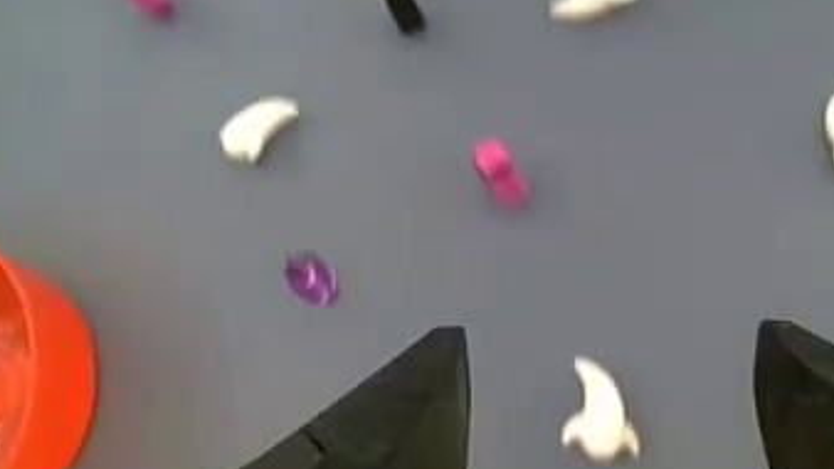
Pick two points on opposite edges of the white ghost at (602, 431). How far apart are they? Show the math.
True size: about 2.8 cm
Opposite edges: (597, 462), (611, 377)
Size in the image = sqrt((611 - 597)^2 + (462 - 377)^2) = 86 px
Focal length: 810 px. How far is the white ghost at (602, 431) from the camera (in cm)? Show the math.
Depth = focal length * true size / size in the image = 810 * 2.8 / 86 = 26.4 cm
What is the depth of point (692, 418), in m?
0.27
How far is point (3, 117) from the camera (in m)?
0.34
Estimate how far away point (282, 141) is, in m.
0.32
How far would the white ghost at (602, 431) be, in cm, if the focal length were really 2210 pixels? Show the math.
Depth = focal length * true size / size in the image = 2210 * 2.8 / 86 = 72.0 cm
